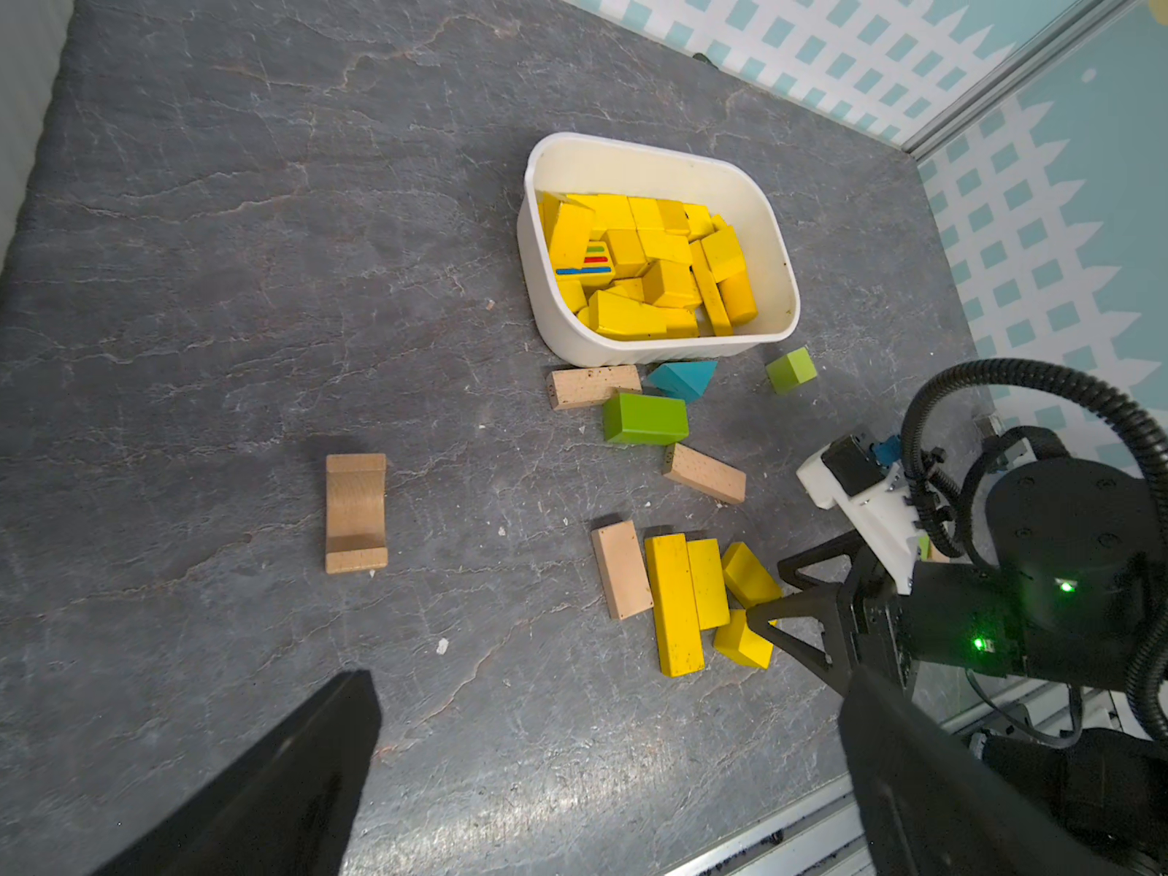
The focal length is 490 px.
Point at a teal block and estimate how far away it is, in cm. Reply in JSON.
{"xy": [683, 378], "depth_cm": 39.5}
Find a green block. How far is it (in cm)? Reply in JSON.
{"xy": [639, 417], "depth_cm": 36.4}
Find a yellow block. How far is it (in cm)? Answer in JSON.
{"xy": [669, 567], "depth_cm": 35.7}
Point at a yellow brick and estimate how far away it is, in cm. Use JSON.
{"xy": [742, 646], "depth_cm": 35.2}
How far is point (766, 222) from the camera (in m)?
0.454
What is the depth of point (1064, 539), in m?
0.222
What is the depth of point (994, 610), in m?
0.274
